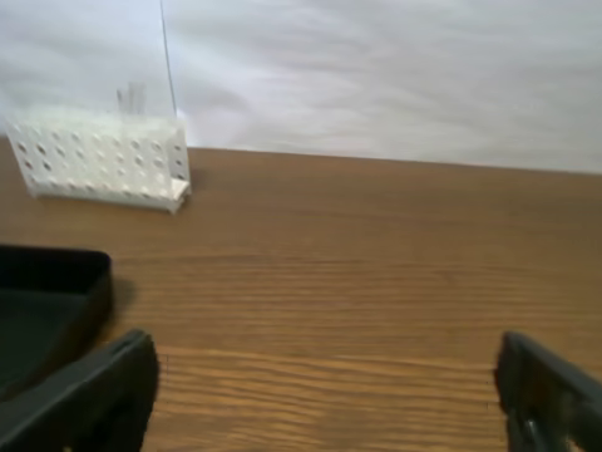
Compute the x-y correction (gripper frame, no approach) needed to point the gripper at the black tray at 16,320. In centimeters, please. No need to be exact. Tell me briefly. Shift 24 cm to the left and 14 cm down.
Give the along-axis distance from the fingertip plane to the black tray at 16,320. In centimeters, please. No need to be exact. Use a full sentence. The forward offset of the black tray at 16,320 from the gripper's fingertips along the gripper's axis is 17 cm.
